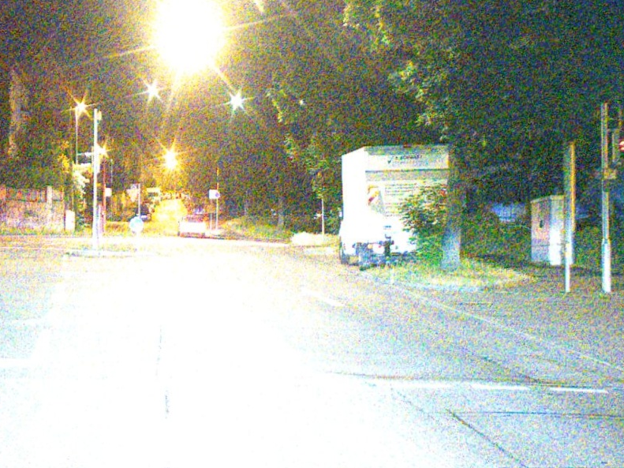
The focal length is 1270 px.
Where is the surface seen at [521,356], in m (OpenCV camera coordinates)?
(2.30, 1.29, 14.39)

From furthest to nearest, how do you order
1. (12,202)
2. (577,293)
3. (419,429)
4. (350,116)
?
(12,202)
(350,116)
(577,293)
(419,429)

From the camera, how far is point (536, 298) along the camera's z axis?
22.6m

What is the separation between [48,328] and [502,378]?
6347mm

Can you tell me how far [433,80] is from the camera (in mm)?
26964

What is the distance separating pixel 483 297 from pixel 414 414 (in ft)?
43.7

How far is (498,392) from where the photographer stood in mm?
11183

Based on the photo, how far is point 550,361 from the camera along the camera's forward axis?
13.9 meters

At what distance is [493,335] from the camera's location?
16665 mm

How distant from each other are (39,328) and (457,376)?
611cm

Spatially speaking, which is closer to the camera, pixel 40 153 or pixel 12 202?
pixel 12 202

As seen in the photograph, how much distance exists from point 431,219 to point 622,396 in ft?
59.9

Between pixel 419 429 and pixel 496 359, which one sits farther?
pixel 496 359

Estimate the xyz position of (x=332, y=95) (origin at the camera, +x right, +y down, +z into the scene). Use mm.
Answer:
(678, -4372, 42356)

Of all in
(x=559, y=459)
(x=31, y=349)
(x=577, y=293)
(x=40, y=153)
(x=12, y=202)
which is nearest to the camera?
(x=559, y=459)

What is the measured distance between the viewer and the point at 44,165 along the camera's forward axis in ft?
248

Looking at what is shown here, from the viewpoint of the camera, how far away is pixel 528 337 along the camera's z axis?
1651 cm

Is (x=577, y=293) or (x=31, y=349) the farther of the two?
(x=577, y=293)

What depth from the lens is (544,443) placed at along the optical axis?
8.85 metres

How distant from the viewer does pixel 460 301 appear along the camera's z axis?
73.1 feet

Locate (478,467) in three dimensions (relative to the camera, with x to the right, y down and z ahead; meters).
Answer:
(1.01, 1.35, 7.90)

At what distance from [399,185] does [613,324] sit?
14.7m

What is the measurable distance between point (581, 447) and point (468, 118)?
18995 mm
